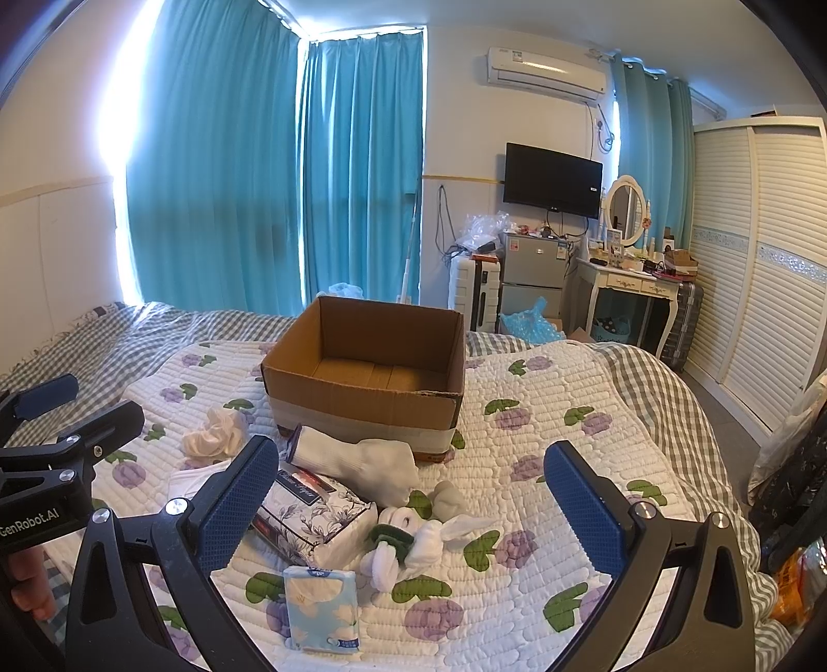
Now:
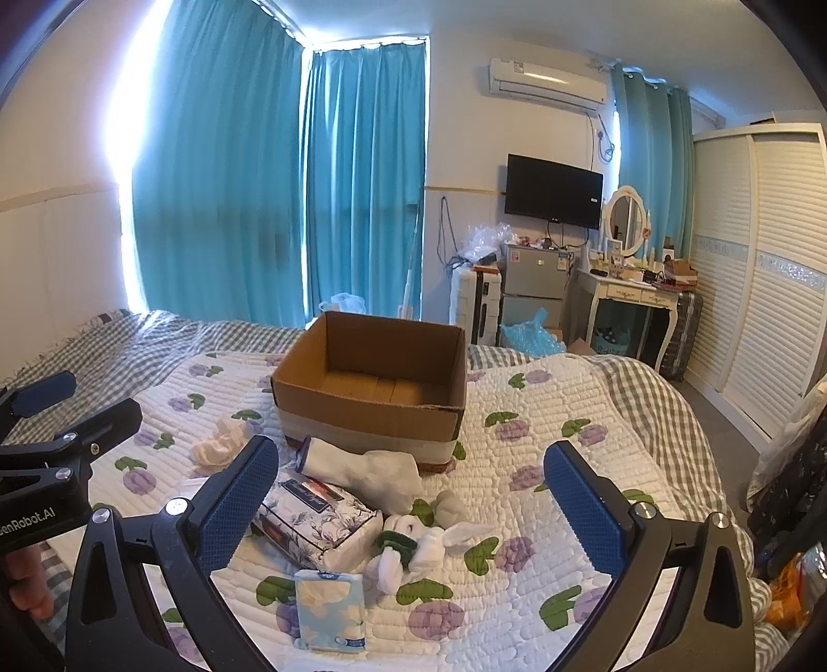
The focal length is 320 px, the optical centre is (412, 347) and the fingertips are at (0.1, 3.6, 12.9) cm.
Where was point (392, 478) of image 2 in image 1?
[387, 468]
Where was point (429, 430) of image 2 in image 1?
[426, 418]
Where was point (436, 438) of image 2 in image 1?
[434, 426]
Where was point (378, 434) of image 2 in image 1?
[372, 423]
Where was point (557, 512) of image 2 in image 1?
[559, 508]
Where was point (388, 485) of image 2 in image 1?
[383, 476]
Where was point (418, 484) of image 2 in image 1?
[415, 475]
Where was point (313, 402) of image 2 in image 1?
[305, 389]
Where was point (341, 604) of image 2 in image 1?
[333, 604]
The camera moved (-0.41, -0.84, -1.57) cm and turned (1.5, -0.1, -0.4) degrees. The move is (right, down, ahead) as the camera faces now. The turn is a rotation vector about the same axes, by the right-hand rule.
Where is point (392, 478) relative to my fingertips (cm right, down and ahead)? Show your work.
Match in image 1: (387, 468)
Lens distortion: small
With the camera's turn undone = (387, 468) rotated by (-1.5, 0.1, 0.4) degrees = (386, 477)
Parallax in x = 386 − 392 = -6 px, too small to triangulate
Depth by eye ≈ 29.0 cm
Right of the camera ≈ -2.0 cm
Down from the camera ≈ 12.7 cm
Offset = (right, down, depth) − fingertips = (-2.0, 12.7, 29.0) − (0.1, 3.6, 12.9) = (-2.1, 9.1, 16.1) cm
Between the fingers? no
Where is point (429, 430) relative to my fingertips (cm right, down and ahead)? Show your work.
Match in image 1: (426, 418)
Lens distortion: small
With the camera's turn undone = (426, 418) rotated by (-1.5, 0.1, 0.4) degrees = (426, 427)
Parallax in x = 426 − 429 = -3 px, too small to triangulate
Depth by eye ≈ 33.2 cm
Right of the camera ≈ 1.8 cm
Down from the camera ≈ 8.8 cm
Offset = (right, down, depth) − fingertips = (1.8, 8.8, 33.2) − (0.1, 3.6, 12.9) = (1.7, 5.2, 20.3) cm
Between the fingers? no
